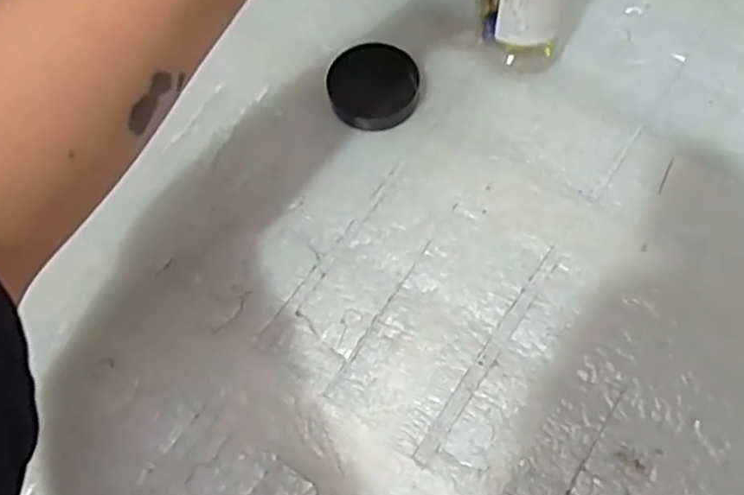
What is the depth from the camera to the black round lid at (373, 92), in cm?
44.0
